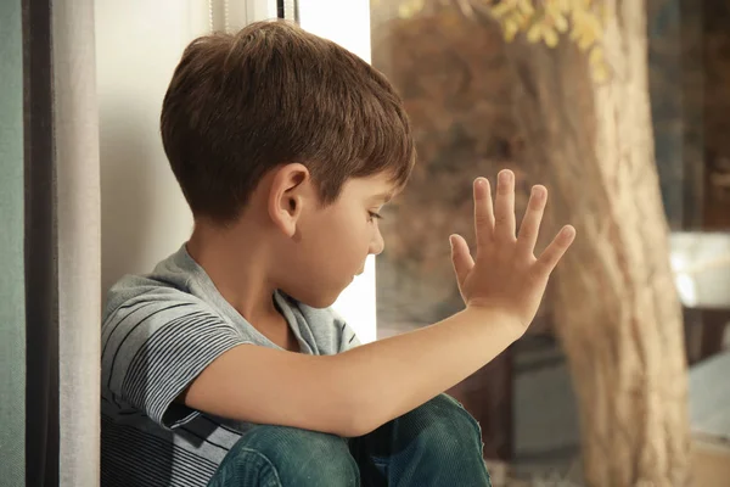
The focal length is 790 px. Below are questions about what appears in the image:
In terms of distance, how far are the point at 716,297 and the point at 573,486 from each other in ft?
1.88

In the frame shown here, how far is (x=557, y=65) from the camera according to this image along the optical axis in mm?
1868

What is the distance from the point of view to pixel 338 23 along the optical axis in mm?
1242

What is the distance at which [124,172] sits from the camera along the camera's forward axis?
2.92 ft

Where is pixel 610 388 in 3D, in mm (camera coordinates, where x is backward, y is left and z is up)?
(-1883, -587, -348)

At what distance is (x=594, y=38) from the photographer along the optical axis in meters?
1.85

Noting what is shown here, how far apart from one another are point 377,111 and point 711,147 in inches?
44.2

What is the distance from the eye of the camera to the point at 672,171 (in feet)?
5.74

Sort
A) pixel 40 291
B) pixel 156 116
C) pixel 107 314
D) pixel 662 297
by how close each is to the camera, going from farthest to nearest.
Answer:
pixel 662 297
pixel 156 116
pixel 107 314
pixel 40 291

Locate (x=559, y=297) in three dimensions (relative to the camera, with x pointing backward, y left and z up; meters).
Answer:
(-1.88, -0.46, -0.13)

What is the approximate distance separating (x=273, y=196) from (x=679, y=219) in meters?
1.26

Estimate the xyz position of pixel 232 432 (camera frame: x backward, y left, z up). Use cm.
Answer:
(-72, 12, -17)

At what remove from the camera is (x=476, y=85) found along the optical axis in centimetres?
184

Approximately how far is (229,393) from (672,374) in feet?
4.71

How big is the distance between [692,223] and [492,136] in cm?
49

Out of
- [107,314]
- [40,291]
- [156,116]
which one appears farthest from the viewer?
[156,116]

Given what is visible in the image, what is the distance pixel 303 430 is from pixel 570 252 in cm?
133

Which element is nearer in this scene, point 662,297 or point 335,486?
point 335,486

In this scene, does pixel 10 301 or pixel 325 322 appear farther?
pixel 325 322

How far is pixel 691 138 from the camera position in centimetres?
171

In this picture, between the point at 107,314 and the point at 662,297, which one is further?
the point at 662,297

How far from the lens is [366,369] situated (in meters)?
0.67

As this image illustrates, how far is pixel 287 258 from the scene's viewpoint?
2.69 ft
